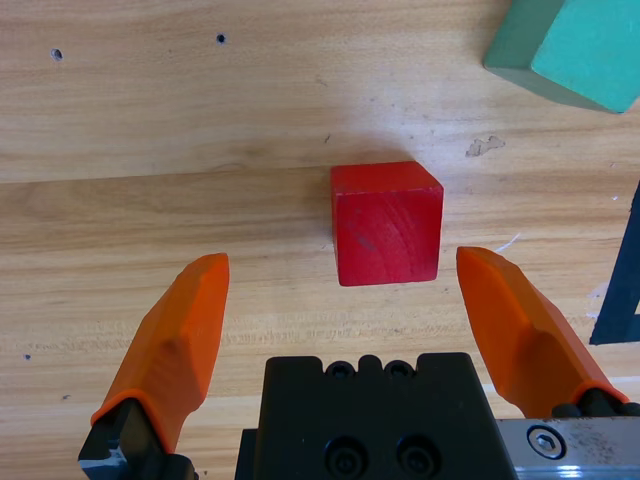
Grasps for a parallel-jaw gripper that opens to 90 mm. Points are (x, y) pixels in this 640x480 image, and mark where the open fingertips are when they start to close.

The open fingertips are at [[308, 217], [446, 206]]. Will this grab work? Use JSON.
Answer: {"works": true}

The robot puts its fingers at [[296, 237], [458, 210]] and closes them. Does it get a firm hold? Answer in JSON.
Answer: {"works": true}

